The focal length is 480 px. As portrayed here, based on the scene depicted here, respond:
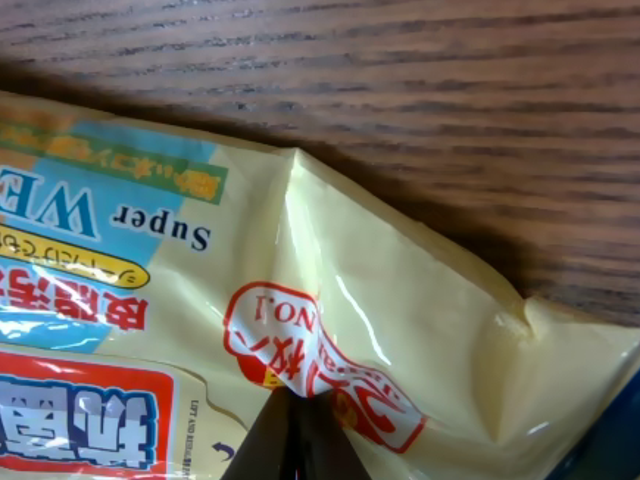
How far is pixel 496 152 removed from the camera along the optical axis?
0.213 feet

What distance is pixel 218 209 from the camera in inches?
2.96

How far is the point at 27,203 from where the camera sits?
3.00 inches

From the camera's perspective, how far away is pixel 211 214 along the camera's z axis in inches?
2.97

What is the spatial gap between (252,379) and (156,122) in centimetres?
4.7

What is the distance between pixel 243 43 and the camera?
2.73 inches

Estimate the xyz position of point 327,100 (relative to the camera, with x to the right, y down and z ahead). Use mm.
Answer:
(1, -20, 70)

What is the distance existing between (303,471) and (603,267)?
0.052 metres

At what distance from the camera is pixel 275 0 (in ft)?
0.212

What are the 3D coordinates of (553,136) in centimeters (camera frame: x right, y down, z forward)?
(3.0, -1.3, 6.2)

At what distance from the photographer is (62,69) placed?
8.4 cm

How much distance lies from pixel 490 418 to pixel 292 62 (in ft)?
0.199

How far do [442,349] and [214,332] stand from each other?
0.036 metres

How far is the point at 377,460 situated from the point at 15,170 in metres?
0.078

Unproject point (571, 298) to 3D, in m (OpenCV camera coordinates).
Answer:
(0.037, 0.009, 0.072)

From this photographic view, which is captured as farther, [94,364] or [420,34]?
[94,364]

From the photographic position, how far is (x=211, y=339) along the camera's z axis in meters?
0.080

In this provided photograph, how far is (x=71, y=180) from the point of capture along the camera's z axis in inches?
3.01
